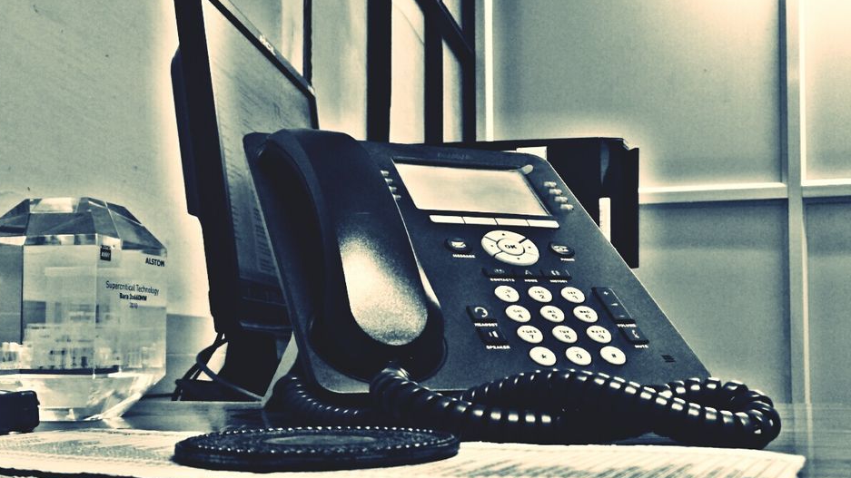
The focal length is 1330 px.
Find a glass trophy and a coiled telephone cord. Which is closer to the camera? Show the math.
Glass trophy: at (69, 307), depth ≈ 65.6 cm
Coiled telephone cord: at (558, 407), depth ≈ 58.4 cm
Comparison: 58.4 < 65.6
Closer to the camera: coiled telephone cord
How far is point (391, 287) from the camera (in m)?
0.668
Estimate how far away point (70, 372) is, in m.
0.653
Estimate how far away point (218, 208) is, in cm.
73.3
